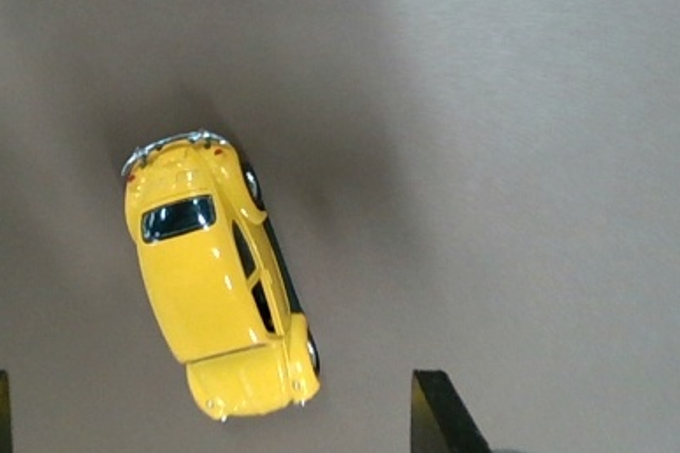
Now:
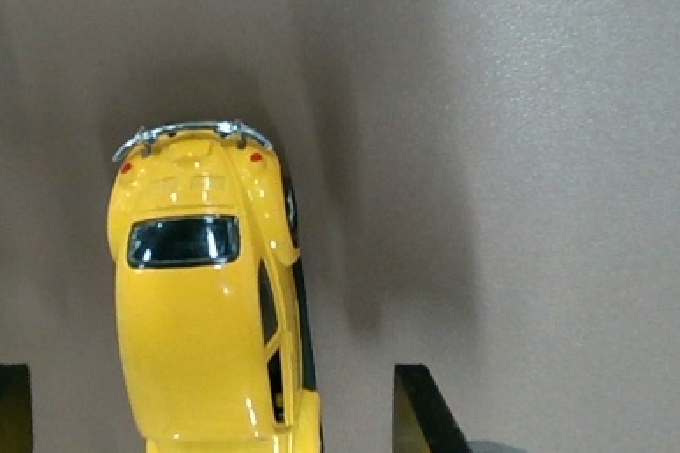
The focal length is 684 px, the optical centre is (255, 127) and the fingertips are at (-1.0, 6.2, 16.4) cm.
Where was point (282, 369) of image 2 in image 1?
[265, 295]
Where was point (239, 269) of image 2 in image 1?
[218, 230]
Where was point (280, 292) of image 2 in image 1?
[253, 241]
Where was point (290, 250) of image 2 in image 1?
[257, 212]
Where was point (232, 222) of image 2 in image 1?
[209, 199]
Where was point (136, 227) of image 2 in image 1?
[145, 215]
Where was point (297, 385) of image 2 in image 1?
[283, 308]
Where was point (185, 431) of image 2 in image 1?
[207, 351]
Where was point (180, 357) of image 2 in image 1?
[191, 299]
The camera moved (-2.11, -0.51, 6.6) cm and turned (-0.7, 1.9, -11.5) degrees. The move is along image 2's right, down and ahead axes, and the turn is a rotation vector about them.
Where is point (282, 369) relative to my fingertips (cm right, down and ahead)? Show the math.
Match in image 1: (265, 295)
Lens distortion: small
Without the rotation = (265, 295) rotated by (0.7, -1.9, 11.5) degrees = (210, 283)
Shift in y = 283 - 369 = -86 px
Pixels from centre = 283 - 127 = 156 px
Depth = (focal length · move down - pixels from centre · move ahead) / shift = (684 · (-0.51) - 156 · 6.6) / (-86) = (-348.84 - 1029.6) / (-86) = -1378.44 / (-86) = 16.0 cm
Right of the camera = (x - centre x) · depth / focal length = (282 - 255) · 16.0 / 684 = 0.6 cm
Down from the camera = (y - centre y) · depth / focal length = (369 - 127) · 16.0 / 684 = 5.7 cm
Offset = (right, down, depth) - fingertips = (0.6, 5.7, 16.0) - (-1.0, 6.2, 16.4) = (1.6, -0.5, -0.4) cm
Between the fingers? yes
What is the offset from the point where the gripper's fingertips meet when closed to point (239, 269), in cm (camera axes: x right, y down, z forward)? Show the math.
Match in image 1: (218, 230)
Lens distortion: small
Without the rotation = (218, 230) rotated by (0.7, -1.9, 11.5) degrees = (176, 210)
Shift in x = 176 - 239 = -63 px
Pixels from centre = 176 - 255 = -79 px
Depth = (focal length · move right - pixels from centre · move ahead) / shift = (684 · (-2.11) - (-79) · 6.6) / (-63) = (-1443.24 - (-521.4)) / (-63) = -921.84 / (-63) = 14.6 cm
Right of the camera = (x - centre x) · depth / focal length = (239 - 255) · 14.6 / 684 = -0.3 cm
Down from the camera = (y - centre y) · depth / focal length = (269 - 127) · 14.6 / 684 = 3.0 cm
Offset = (right, down, depth) - fingertips = (-0.3, 3.0, 14.6) - (-1.0, 6.2, 16.4) = (0.7, -3.2, -1.8) cm
Between the fingers? no
